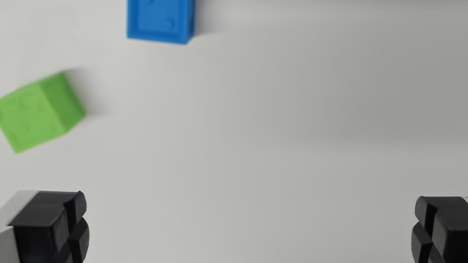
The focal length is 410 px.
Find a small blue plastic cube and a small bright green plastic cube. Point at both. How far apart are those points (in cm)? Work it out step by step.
Small blue plastic cube: pixel (161, 9), depth ≈ 37.1 cm
Small bright green plastic cube: pixel (37, 113), depth ≈ 38.8 cm
Offset in the image plane ≈ 15.2 cm
Depth offset = 38.8 - 37.1 = 1.7 cm
Total distance = sqrt(offset in the image plane^2 + depth offset^2) = sqrt(15.2^2 + 1.7^2) = 15.3 cm
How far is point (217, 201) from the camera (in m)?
0.471
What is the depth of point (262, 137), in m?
0.453
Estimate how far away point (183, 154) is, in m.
0.456
